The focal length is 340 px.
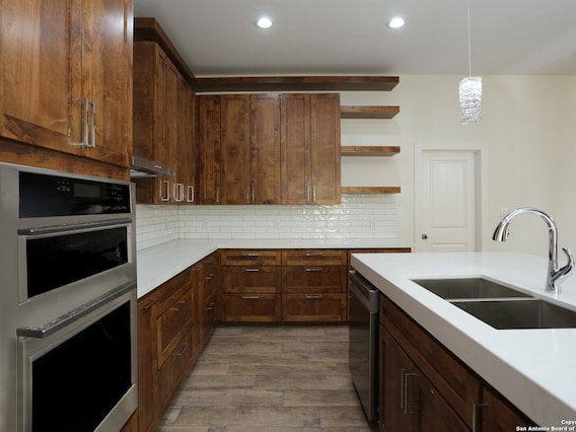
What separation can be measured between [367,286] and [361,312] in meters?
0.19

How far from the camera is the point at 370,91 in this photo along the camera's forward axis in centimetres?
420

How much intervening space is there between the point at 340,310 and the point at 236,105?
2567mm

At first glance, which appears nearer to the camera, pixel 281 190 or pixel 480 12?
pixel 480 12

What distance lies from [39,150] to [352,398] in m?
2.30

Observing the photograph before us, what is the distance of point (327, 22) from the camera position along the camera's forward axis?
119 inches

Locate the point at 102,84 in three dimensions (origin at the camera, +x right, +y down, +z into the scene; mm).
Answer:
(-707, -501, 1269)

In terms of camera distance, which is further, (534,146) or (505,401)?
(534,146)

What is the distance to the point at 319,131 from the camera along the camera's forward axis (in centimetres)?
386

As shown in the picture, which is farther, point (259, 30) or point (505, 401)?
point (259, 30)

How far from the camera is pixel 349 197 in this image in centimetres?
425

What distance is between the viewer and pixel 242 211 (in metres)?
4.24

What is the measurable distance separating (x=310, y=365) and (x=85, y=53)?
2.59 m

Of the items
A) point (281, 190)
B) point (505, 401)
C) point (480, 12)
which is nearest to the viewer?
point (505, 401)

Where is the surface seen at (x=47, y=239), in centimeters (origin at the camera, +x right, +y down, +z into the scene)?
(-68, 7, 93)

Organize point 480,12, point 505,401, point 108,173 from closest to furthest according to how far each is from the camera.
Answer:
point 505,401, point 108,173, point 480,12

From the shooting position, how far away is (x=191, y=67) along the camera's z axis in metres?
3.89

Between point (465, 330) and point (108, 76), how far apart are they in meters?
1.51

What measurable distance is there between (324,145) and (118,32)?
2.71m

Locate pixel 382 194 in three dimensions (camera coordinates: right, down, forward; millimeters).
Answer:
(1181, -273, 4242)

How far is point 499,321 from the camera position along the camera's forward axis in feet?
4.59

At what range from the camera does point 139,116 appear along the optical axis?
2670 mm

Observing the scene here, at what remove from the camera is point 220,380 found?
8.33 feet
